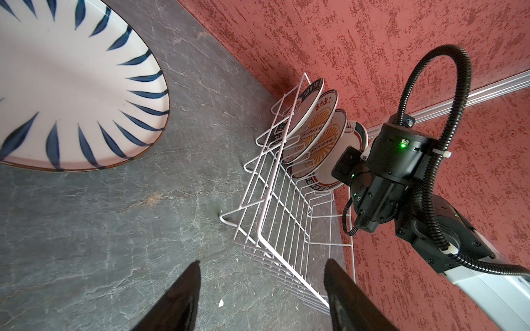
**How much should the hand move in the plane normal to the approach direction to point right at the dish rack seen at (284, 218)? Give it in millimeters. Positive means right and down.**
[55, 216]

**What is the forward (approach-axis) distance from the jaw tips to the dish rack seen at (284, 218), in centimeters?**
27.7

